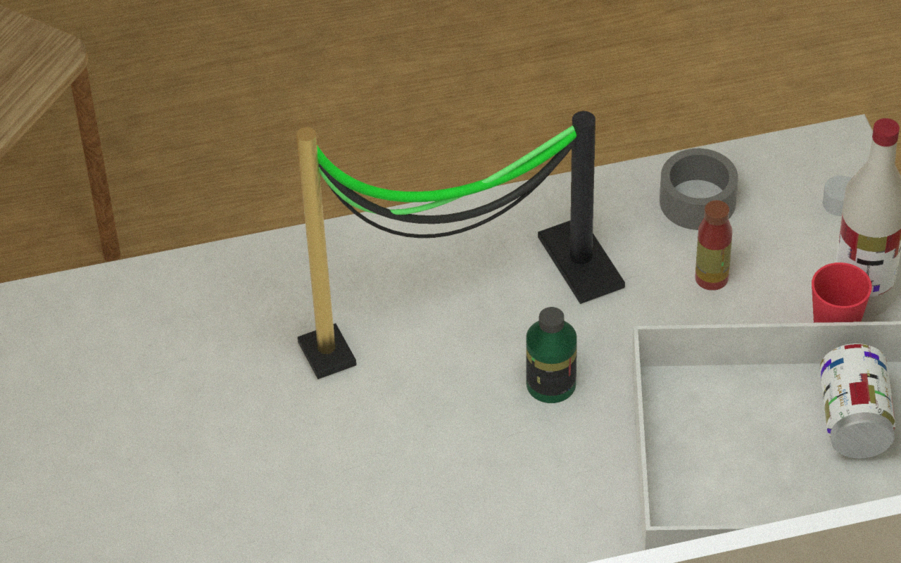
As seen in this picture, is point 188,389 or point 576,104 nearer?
point 188,389

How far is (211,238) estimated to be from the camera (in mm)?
4296

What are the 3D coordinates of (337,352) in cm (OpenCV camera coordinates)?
(-13.9, 8.8, 327.8)

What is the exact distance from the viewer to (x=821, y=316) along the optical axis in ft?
10.61

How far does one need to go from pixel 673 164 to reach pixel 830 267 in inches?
11.17

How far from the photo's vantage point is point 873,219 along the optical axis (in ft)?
10.42

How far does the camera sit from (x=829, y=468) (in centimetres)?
316.1

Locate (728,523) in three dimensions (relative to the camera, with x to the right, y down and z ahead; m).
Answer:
(0.324, 0.283, 3.112)

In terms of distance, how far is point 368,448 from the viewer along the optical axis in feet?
10.50

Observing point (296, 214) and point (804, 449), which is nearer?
point (804, 449)

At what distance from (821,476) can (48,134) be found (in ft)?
5.83

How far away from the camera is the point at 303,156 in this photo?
3009 mm

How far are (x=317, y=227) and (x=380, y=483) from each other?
0.32 metres

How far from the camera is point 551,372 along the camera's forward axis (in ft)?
10.47

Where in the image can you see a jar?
[857,400]

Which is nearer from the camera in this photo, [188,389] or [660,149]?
[188,389]

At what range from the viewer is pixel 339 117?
175.73 inches

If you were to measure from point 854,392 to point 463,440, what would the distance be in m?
0.47
